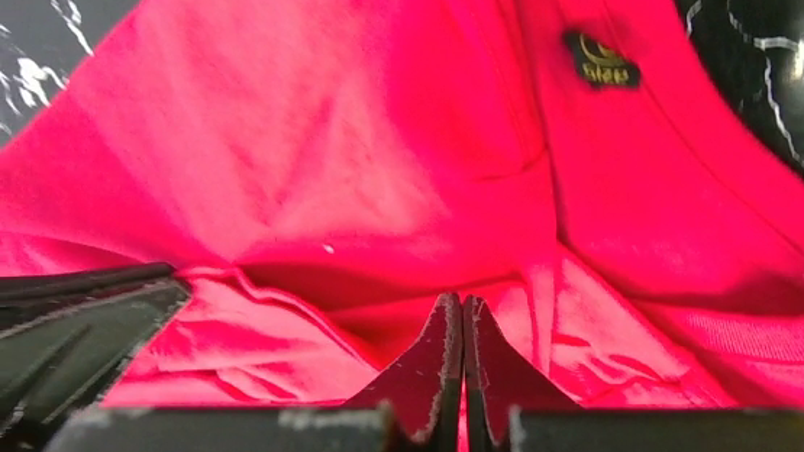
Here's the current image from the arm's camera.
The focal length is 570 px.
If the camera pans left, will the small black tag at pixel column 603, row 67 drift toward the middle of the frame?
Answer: no
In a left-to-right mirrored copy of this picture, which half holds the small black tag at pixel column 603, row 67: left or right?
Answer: left
